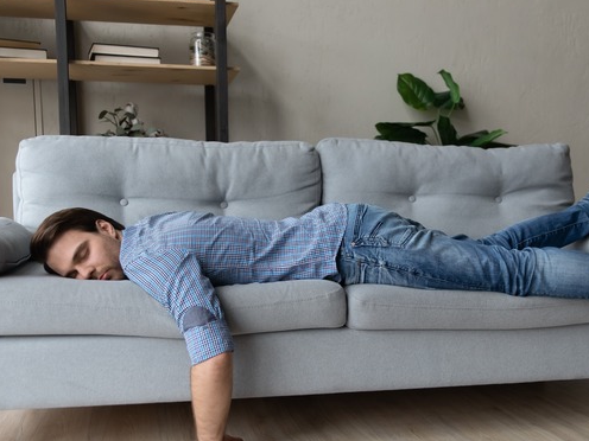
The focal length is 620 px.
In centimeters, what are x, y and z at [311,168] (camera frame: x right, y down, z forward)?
(6, -17, 201)

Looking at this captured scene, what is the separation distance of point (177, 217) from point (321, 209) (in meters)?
0.38

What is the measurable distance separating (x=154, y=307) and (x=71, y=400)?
0.91ft

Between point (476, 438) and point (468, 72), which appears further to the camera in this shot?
point (468, 72)

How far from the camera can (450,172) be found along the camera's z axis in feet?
6.73

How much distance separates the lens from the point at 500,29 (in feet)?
9.83

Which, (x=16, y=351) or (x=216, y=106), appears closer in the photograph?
(x=16, y=351)

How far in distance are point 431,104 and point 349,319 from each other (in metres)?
1.61

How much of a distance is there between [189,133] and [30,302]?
58.9 inches

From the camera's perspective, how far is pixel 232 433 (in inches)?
63.0

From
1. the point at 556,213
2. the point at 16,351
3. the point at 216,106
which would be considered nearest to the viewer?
the point at 16,351

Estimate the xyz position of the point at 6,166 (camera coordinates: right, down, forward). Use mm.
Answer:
(-1180, -221, 2568)

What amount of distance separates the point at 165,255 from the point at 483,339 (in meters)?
0.81

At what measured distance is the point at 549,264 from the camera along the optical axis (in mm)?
1539

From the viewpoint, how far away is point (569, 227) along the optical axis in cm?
181

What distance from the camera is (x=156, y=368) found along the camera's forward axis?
1.40m

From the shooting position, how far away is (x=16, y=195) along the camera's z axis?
193 centimetres

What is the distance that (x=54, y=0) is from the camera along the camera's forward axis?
225cm

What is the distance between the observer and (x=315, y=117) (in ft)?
9.33

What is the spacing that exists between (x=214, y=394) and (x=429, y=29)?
2222 millimetres

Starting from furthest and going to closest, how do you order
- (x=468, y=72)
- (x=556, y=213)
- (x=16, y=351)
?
(x=468, y=72), (x=556, y=213), (x=16, y=351)

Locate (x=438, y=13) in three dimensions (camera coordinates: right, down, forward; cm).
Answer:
(68, -98, 293)

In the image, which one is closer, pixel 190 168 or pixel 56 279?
pixel 56 279
